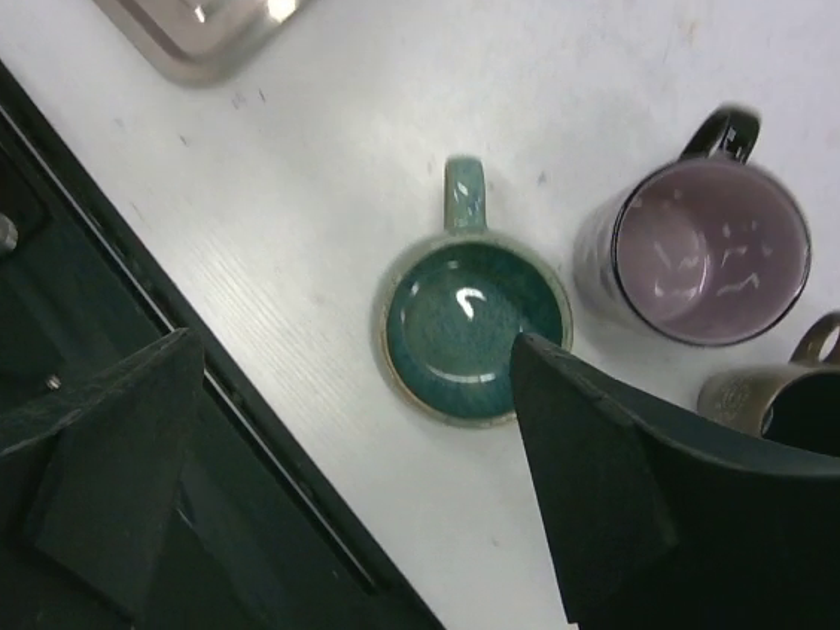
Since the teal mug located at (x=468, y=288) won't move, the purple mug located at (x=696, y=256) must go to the left in the image to meet it.
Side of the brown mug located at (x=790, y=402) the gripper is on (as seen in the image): left
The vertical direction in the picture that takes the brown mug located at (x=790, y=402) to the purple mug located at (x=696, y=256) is up.
